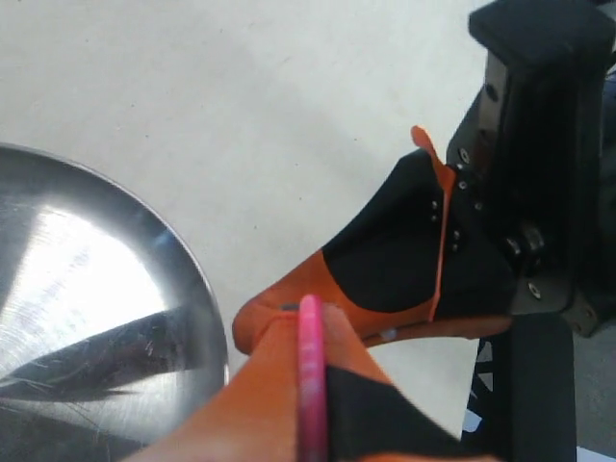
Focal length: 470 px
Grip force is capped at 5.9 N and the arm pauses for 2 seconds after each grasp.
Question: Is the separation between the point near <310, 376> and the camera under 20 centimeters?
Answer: Yes.

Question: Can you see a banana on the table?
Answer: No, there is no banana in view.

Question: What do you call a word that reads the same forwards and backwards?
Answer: A palindrome

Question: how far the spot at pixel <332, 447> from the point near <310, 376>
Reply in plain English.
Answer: Just about 2.0 centimeters.

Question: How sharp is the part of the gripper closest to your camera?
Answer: It is blurry and out of focus.

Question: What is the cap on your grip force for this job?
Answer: 5.9 N

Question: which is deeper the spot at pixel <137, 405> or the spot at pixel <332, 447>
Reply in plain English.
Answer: It's the spot at pixel <137, 405>.

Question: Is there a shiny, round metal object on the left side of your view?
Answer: Yes, there is.

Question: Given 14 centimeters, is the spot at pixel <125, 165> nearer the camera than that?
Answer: No.

